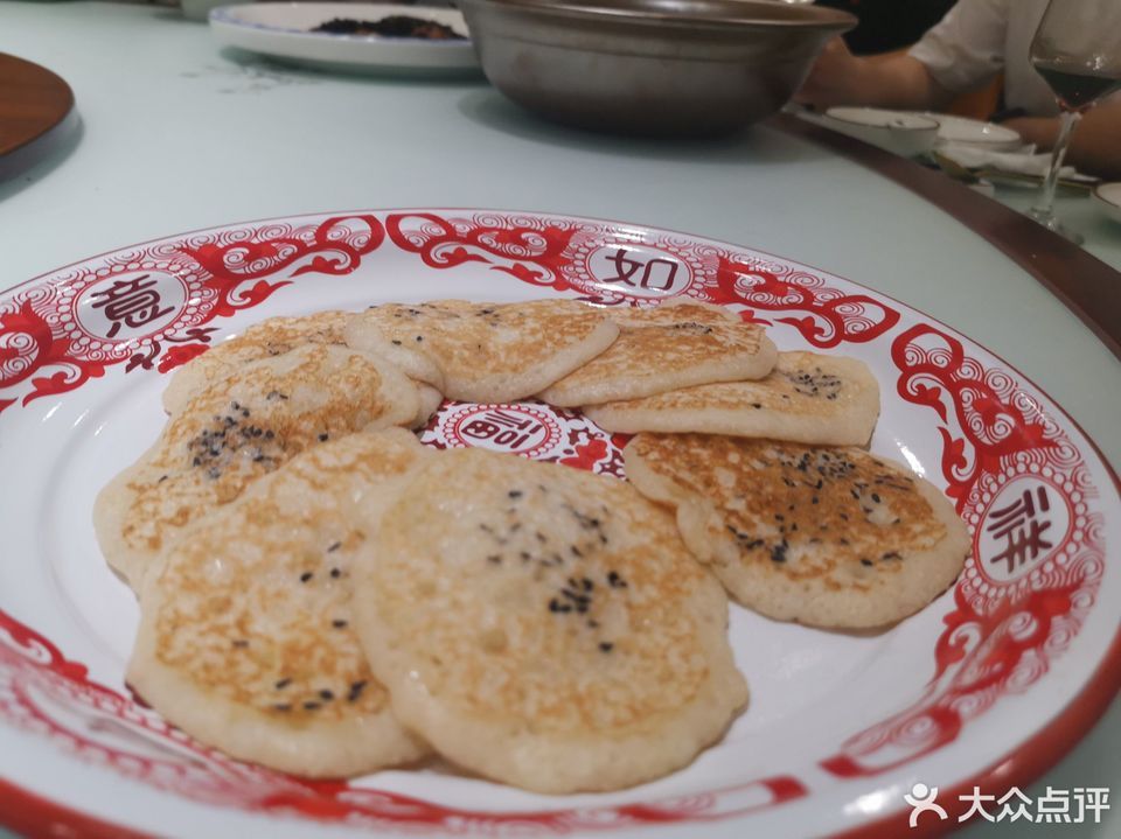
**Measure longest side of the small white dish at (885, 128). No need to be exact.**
about 11 cm

